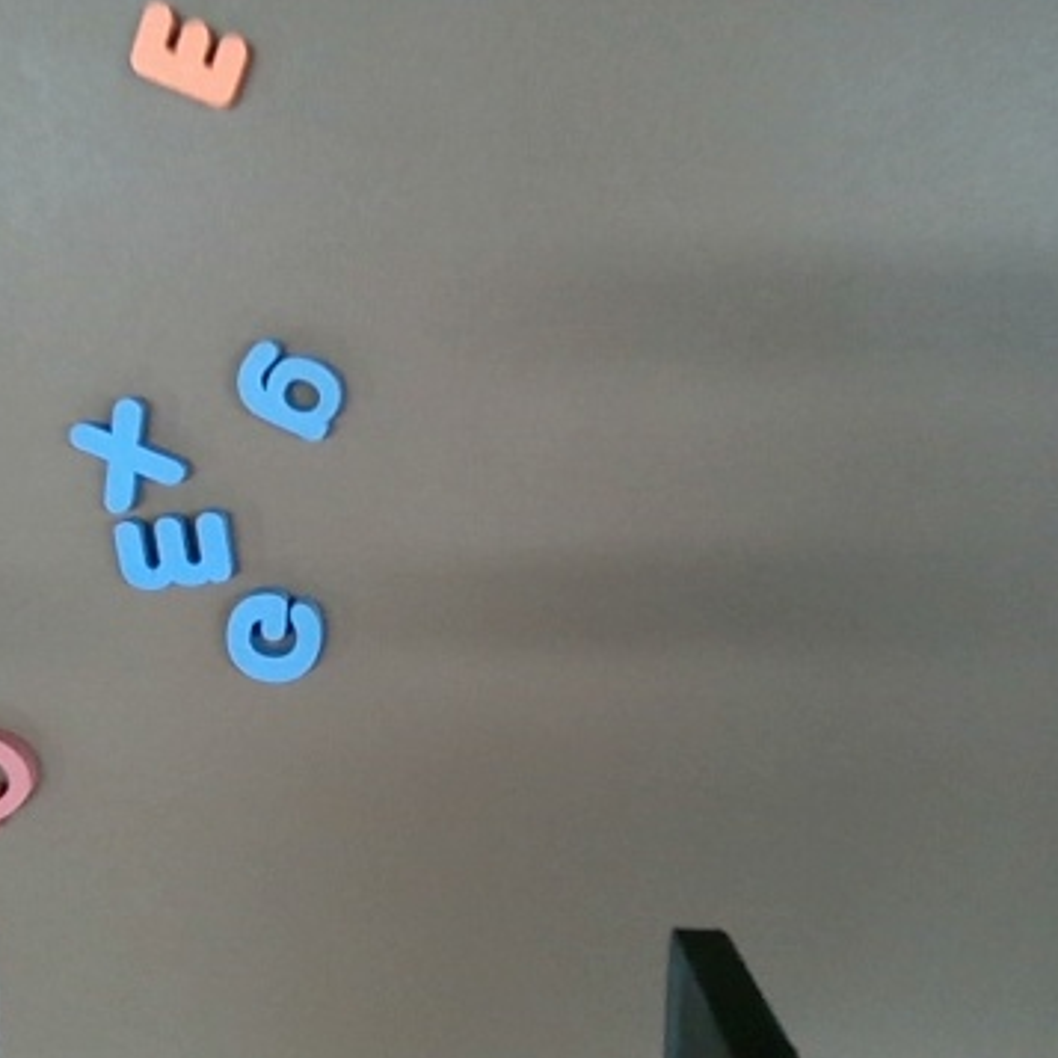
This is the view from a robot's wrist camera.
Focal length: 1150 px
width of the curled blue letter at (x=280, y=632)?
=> Close to 3.3 centimetres.
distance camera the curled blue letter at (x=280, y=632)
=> Estimated at 38.7 centimetres.
